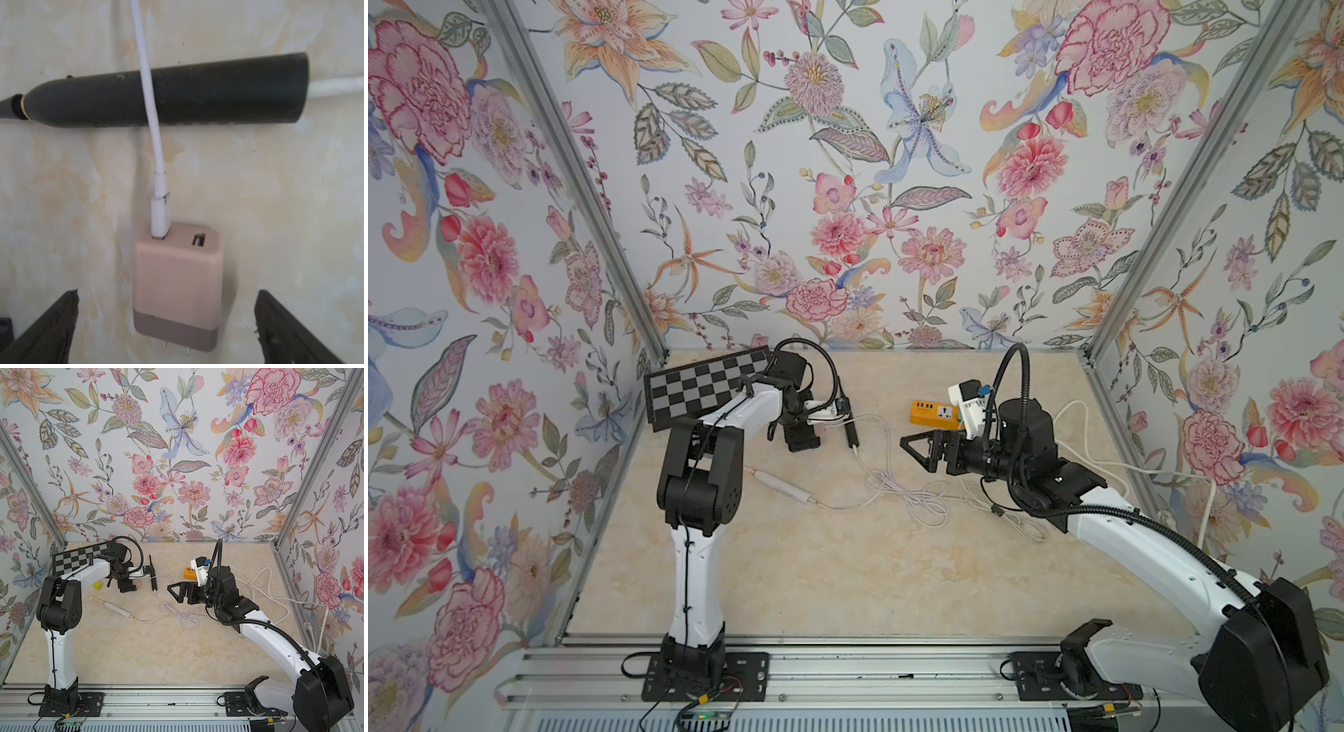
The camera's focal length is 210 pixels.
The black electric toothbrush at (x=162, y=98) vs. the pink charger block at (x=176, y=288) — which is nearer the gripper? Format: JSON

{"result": "pink charger block"}

